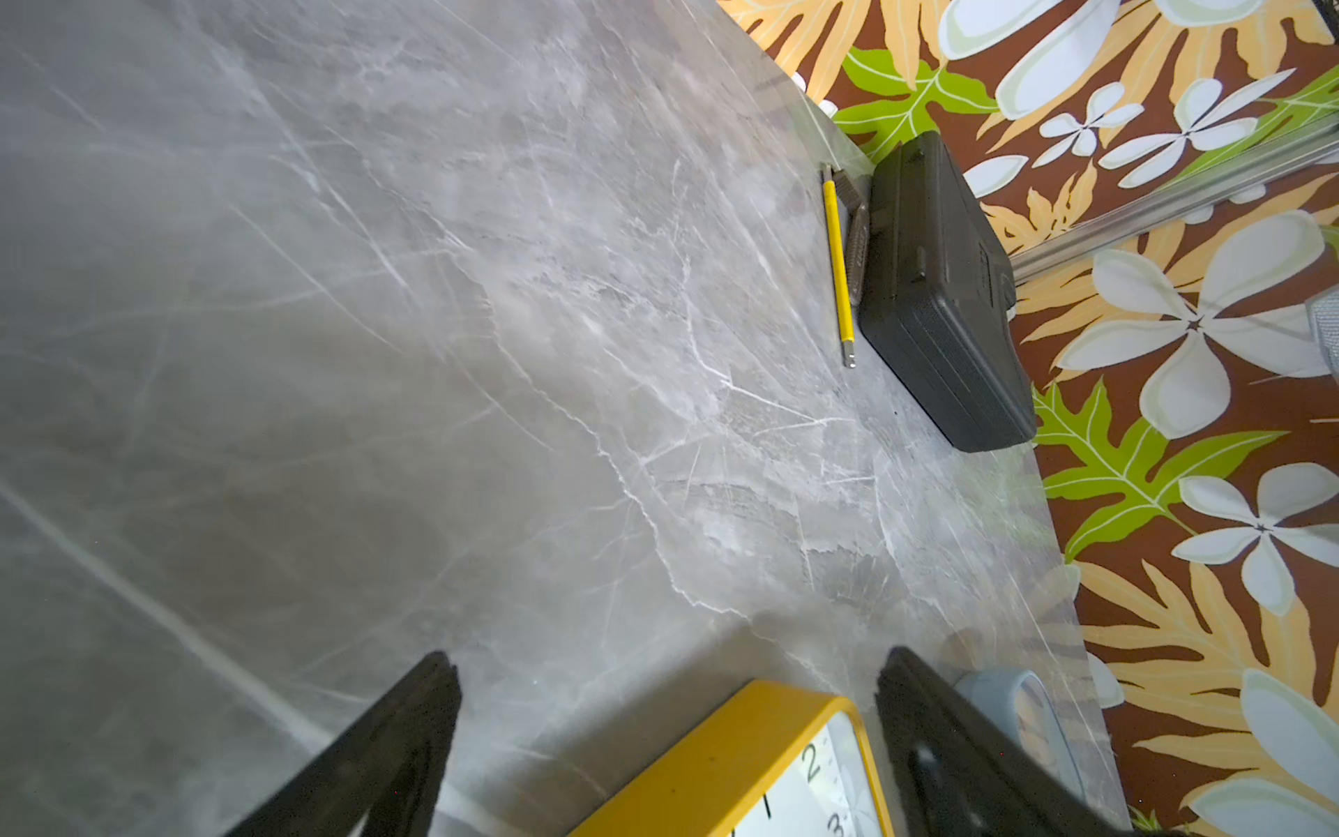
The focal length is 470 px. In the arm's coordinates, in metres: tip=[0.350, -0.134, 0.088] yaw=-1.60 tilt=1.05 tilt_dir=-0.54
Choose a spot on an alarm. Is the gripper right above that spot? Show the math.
Alarm: pixel (769, 771)
Spot straight below the gripper: (511, 659)
Error right in the picture ≈ 0.074 m
Error up in the picture ≈ -0.033 m
Picture right, in the arm's axes = (cos(yaw), sin(yaw)) = (cos(-1.60), sin(-1.60)) = (-0.029, -1.000)
Picture up, in the arm's axes = (-sin(yaw), cos(yaw)) = (1.000, -0.029)
Move = error right * picture right + error up * picture up = 0.074 * (-0.029, -1.000) + (-0.033) * (1.000, -0.029) = (-0.035, -0.073) m
Target = tip + move = (0.350, -0.134) + (-0.035, -0.073) = (0.315, -0.207) m
Length of the move = sqrt((-0.035)^2 + (-0.073)^2) = 0.081 m
Lined up (within 0.02 m)? 0.081 >= 0.02, so no
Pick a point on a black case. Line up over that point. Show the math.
Black case: pixel (936, 298)
Spot straight below the gripper: (511, 659)
Error right in the picture ≈ 0.259 m
Error up in the picture ≈ 0.207 m
Picture right, in the arm's axes = (cos(yaw), sin(yaw)) = (cos(-1.60), sin(-1.60)) = (-0.029, -1.000)
Picture up, in the arm's axes = (-sin(yaw), cos(yaw)) = (1.000, -0.029)
Move = error right * picture right + error up * picture up = 0.259 * (-0.029, -1.000) + 0.207 * (1.000, -0.029) = (0.199, -0.265) m
Target = tip + move = (0.350, -0.134) + (0.199, -0.265) = (0.549, -0.399) m
Length of the move = sqrt(0.199^2 + (-0.265)^2) = 0.331 m
Already lined up (within 0.02 m)? 0.331 >= 0.02, so no
